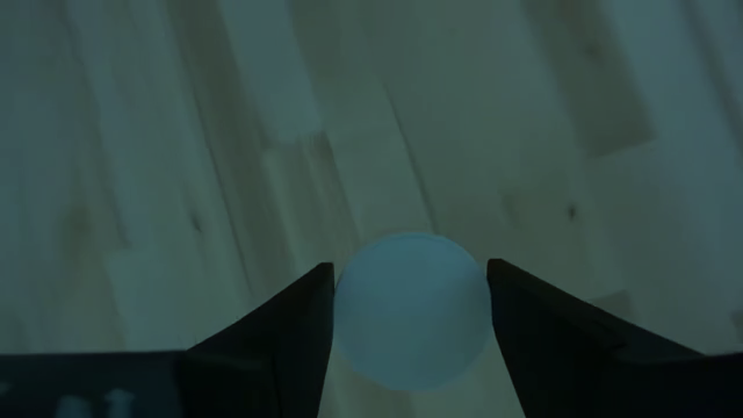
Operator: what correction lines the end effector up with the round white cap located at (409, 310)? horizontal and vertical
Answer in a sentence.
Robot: In the plane at right angles to the fingers, the tool must move to align with the round white cap located at (409, 310) by 0.001 m left and 0.004 m down.
